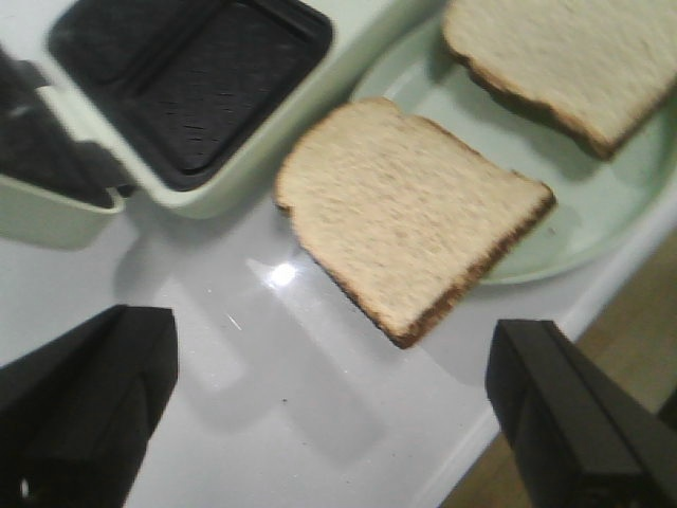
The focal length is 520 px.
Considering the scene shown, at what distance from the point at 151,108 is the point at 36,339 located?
0.20 m

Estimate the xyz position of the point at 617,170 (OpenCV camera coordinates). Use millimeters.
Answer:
(144, -31, 271)

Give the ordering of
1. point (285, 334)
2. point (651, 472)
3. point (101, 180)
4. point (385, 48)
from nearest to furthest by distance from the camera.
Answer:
1. point (651, 472)
2. point (101, 180)
3. point (285, 334)
4. point (385, 48)

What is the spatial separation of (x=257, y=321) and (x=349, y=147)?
0.12 m

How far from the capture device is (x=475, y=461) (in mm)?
253

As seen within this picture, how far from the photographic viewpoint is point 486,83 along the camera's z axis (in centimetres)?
30.2

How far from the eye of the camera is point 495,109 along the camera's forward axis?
312 millimetres

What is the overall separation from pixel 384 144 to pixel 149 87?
0.17 m

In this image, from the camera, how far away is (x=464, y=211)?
27.1 cm

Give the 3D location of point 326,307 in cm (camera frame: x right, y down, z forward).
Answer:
(-0.8, 4.6, 30.9)

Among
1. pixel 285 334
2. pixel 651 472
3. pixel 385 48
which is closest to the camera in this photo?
pixel 651 472

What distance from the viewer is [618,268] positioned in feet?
0.84

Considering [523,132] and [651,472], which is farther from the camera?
[523,132]

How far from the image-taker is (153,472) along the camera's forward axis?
314 millimetres

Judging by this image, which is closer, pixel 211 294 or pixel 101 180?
pixel 101 180

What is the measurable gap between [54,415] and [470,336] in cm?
22.9

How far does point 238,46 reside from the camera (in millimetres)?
337

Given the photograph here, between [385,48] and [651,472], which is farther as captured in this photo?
[385,48]

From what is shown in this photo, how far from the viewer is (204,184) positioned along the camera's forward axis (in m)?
0.30

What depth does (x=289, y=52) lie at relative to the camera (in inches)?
12.53

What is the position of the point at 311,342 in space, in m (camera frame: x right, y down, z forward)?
(-0.016, 0.066, 0.305)

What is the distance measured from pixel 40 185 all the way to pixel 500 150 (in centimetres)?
23.9
